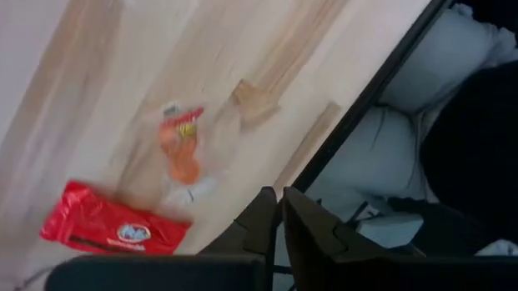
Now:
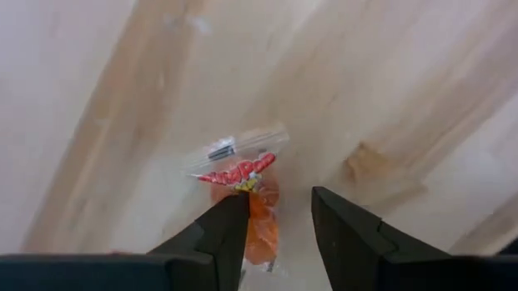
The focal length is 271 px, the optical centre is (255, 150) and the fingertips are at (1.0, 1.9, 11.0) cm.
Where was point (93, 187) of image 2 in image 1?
[50, 127]
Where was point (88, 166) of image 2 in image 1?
[45, 110]
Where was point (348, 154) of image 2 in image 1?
[234, 87]
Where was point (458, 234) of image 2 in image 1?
[301, 135]
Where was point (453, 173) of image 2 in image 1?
[294, 95]
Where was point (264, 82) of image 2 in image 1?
[175, 43]
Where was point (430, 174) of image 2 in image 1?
[282, 96]
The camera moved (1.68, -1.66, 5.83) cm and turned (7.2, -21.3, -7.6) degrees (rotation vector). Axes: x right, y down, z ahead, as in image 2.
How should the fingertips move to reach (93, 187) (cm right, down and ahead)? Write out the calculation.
Same point in image 1: (50, 127)
Lens distortion: small
With the camera's turn undone = (50, 127) rotated by (-7.2, 21.3, 7.6) degrees = (181, 146)
Disparity in x = 181 − 93 = 88 px
Pixels from centre = 181 − 255 = -74 px
Depth = (focal length × move right − pixels from centre × move ahead) ÷ disparity = (271 × 1.68 − (-74) × 5.83) ÷ 88 = (455.28 − (-431.42)) ÷ 88 = 886.7 ÷ 88 = 10.1 cm
Right of the camera = (x − centre x) × depth ÷ focal length = (93 − 255) × 10.1 ÷ 271 = -6.0 cm
Down from the camera = (y − centre y) × depth ÷ focal length = (187 − 150) × 10.1 ÷ 271 = 1.4 cm
Offset = (right, down, depth) − fingertips = (-6.0, 1.4, 10.1) − (1.0, 1.9, 11.0) = (-7.0, -0.5, -0.9) cm
Would the fingertips close on that exact spot? no
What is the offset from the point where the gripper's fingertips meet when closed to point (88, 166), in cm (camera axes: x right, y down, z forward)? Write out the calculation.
Same point in image 1: (45, 110)
Lens distortion: small
With the camera's turn undone = (45, 110) rotated by (-7.2, 21.3, 7.6) degrees = (180, 132)
Disparity in x = 180 − 88 = 92 px
Pixels from centre = 180 − 255 = -75 px
Depth = (focal length × move right − pixels from centre × move ahead) ÷ disparity = (271 × 1.68 − (-75) × 5.83) ÷ 92 = (455.28 − (-437.25)) ÷ 92 = 892.53 ÷ 92 = 9.7 cm
Right of the camera = (x − centre x) × depth ÷ focal length = (88 − 255) × 9.7 ÷ 271 = -6.0 cm
Down from the camera = (y − centre y) × depth ÷ focal length = (166 − 150) × 9.7 ÷ 271 = 0.6 cm
Offset = (right, down, depth) − fingertips = (-6.0, 0.6, 9.7) − (1.0, 1.9, 11.0) = (-7.0, -1.3, -1.3) cm
Would the fingertips close on that exact spot? no
